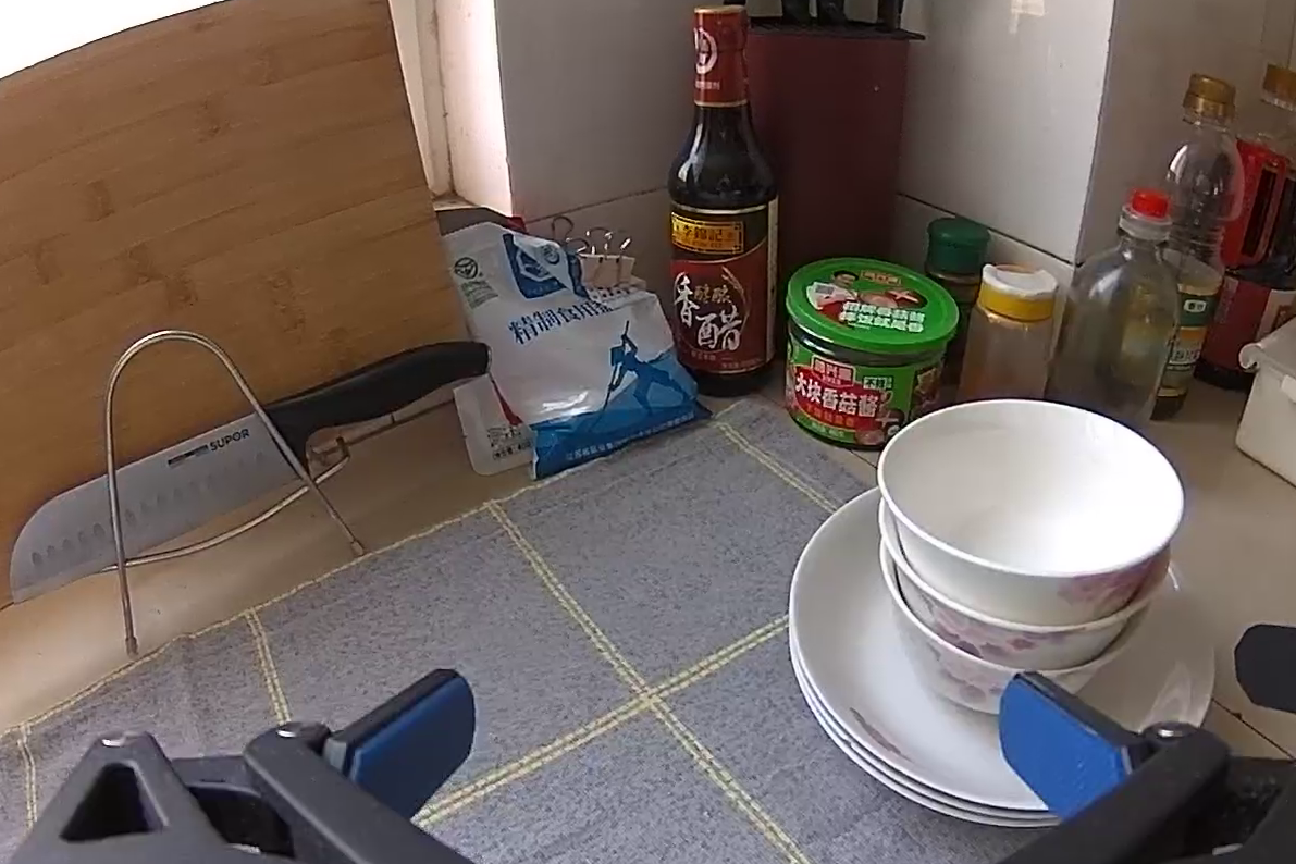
Query: Seen through the back of a slide of this image, which side holds the white bowl at 1033,514, right or left?
Result: left
Query: Is a right pan the correct fix for the green-lidded jar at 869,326 being off-centre?
Result: yes
